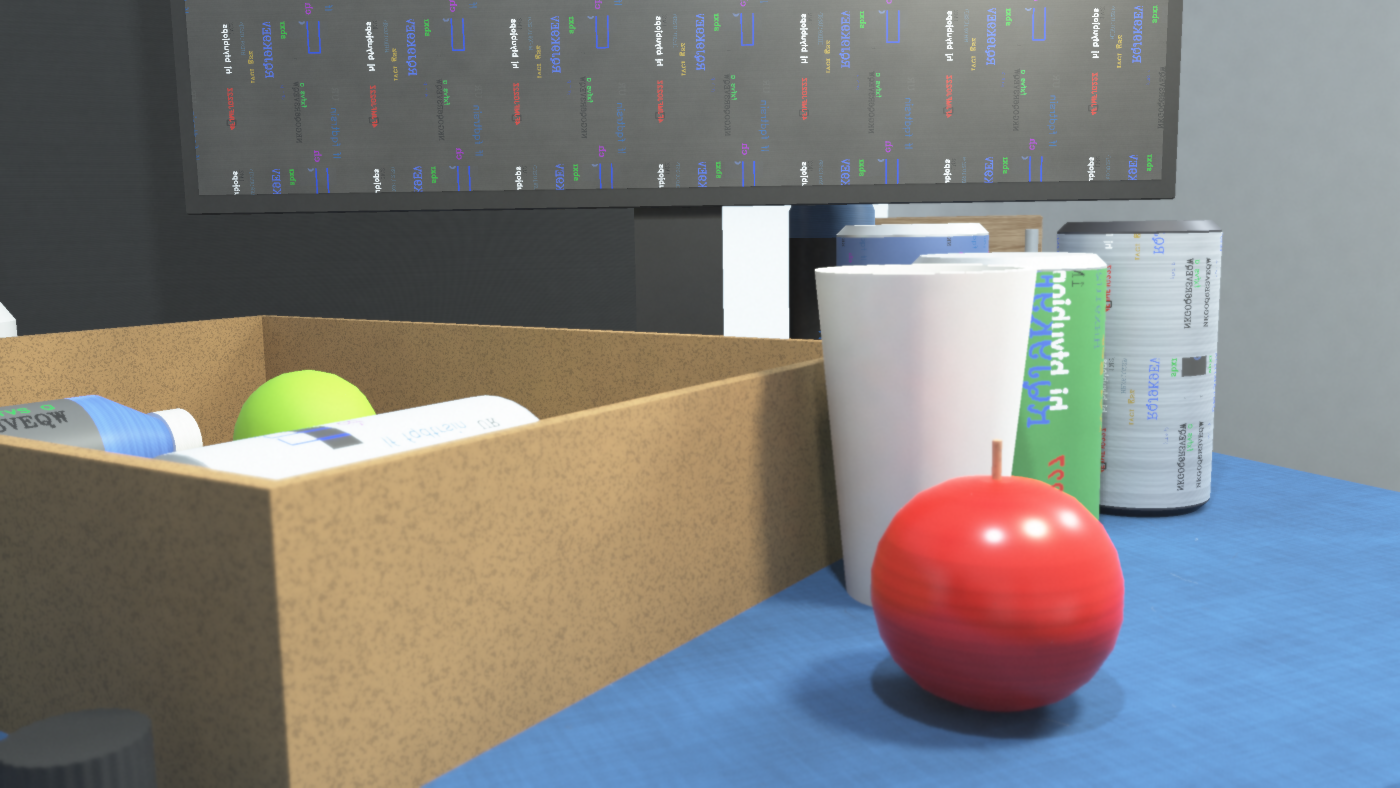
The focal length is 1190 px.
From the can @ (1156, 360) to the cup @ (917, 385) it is 17.0 centimeters.
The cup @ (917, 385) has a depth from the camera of 36.0 centimeters.
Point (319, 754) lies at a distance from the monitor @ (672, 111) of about 54.1 centimeters.
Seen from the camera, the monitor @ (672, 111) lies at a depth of 72.0 centimeters.
